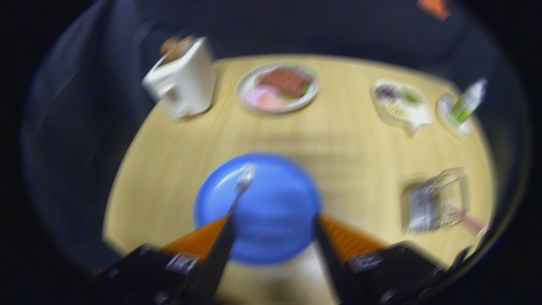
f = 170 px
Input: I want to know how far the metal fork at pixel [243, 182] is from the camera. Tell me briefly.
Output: 292 millimeters.
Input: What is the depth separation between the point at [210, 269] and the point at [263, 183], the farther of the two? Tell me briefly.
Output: It's 218 millimeters farther away.
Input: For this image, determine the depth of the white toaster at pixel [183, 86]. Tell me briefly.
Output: It's 318 millimeters away.
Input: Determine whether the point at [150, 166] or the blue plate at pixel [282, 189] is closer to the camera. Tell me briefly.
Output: The nearer one is the blue plate at pixel [282, 189].
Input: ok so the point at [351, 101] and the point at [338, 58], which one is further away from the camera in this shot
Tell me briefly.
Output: That's the point at [338, 58].
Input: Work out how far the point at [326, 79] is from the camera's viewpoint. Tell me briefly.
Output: Close to 432 millimeters.
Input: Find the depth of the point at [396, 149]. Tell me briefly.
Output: 290 millimeters.
